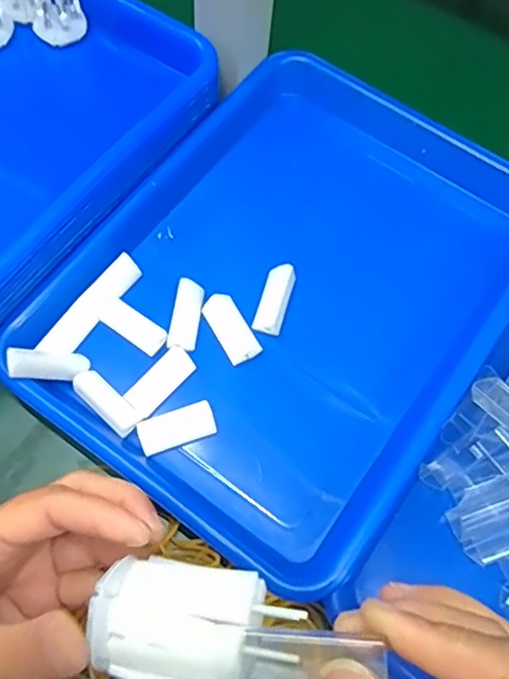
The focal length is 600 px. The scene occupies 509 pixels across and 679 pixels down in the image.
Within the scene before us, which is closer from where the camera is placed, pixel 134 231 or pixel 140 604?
pixel 140 604

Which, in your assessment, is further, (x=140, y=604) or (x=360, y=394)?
(x=360, y=394)

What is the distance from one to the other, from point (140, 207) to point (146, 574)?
10.49 inches

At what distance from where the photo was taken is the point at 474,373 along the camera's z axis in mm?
365

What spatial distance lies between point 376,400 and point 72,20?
0.35m

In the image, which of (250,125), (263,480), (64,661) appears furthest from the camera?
(250,125)

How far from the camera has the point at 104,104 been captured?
0.55 metres

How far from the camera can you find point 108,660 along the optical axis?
20.0 centimetres

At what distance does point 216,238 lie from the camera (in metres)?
0.44

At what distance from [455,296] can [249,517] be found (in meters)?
0.21

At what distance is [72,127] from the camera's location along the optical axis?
0.56m

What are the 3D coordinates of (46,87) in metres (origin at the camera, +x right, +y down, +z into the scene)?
(-0.180, -0.217, 0.518)

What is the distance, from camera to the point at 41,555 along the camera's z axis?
25.5cm

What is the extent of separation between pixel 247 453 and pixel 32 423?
13.5 centimetres

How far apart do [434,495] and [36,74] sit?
45.3cm

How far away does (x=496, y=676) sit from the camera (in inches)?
6.60

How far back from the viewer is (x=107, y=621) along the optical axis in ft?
0.65

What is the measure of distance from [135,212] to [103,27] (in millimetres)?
188

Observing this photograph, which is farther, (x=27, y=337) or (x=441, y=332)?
(x=441, y=332)

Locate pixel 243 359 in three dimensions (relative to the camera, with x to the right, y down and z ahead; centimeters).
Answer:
(-0.7, 1.3, 38.2)

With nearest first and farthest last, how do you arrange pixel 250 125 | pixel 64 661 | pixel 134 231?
pixel 64 661, pixel 134 231, pixel 250 125

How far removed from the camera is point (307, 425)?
37.5cm

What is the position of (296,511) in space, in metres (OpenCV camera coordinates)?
(0.024, 0.101, 0.349)
